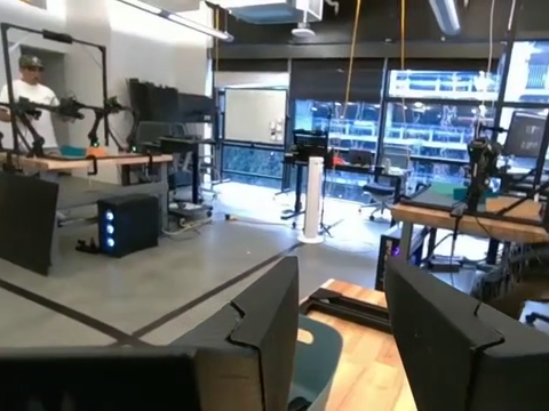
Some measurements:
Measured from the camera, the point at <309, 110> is 498 centimetres away.
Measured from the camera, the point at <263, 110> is 532 centimetres away.
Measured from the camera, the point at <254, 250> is 346 centimetres away.
